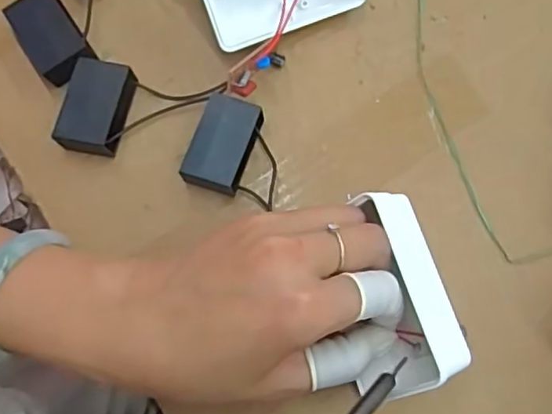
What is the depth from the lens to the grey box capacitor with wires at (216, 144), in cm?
32.5
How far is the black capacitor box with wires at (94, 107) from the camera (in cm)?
32.8
